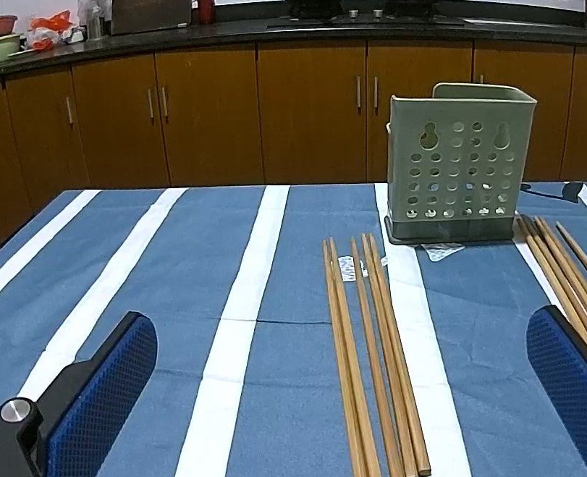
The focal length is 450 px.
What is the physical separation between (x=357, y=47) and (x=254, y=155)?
1.812 feet

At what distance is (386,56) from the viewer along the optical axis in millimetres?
1427

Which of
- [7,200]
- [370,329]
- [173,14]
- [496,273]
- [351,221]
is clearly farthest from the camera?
[173,14]

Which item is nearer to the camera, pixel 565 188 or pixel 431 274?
pixel 431 274

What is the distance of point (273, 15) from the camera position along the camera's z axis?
6.197ft

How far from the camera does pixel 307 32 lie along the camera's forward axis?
4.629 ft

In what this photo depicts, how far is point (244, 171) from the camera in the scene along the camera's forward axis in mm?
1690

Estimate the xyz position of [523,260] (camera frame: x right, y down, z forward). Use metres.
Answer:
(0.217, 0.025, 0.385)

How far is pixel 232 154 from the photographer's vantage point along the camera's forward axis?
165.5cm

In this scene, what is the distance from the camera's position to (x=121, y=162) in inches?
67.32

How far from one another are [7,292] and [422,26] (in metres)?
1.489

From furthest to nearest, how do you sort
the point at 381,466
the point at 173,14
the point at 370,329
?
the point at 173,14, the point at 370,329, the point at 381,466

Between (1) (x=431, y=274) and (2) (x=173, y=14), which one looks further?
(2) (x=173, y=14)

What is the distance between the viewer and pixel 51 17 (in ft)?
6.408

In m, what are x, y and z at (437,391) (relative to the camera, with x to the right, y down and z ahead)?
(0.090, 0.101, 0.266)

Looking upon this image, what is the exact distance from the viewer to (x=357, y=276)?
0.386 m

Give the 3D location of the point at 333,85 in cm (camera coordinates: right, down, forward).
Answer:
(13.4, -53.5, 149.4)

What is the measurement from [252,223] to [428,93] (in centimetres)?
122.7

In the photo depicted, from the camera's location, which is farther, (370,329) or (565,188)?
(565,188)

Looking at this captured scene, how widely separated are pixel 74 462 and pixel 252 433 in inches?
7.43

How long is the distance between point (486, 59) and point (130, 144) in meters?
1.392

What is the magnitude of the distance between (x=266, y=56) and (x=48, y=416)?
1.539m

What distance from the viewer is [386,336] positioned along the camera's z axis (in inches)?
12.28
